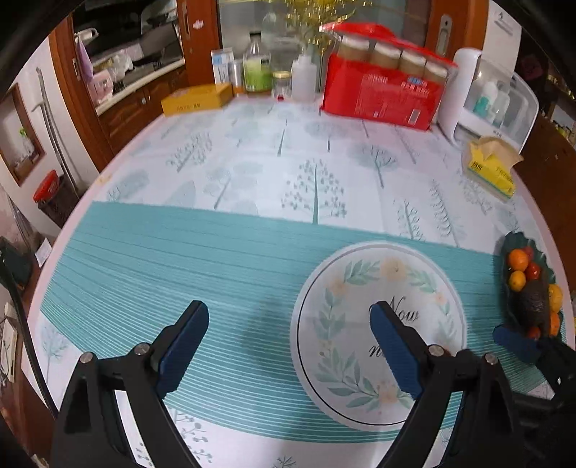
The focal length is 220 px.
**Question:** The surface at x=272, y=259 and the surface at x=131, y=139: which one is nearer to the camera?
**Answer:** the surface at x=272, y=259

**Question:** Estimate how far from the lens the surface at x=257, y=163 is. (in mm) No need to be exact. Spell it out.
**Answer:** three hundred twenty-six millimetres

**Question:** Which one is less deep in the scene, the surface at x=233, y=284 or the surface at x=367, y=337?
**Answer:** the surface at x=367, y=337

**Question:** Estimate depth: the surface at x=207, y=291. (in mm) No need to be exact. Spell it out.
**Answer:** two hundred eleven millimetres

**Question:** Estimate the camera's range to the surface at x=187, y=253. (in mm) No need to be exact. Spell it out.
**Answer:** two hundred thirty-six millimetres

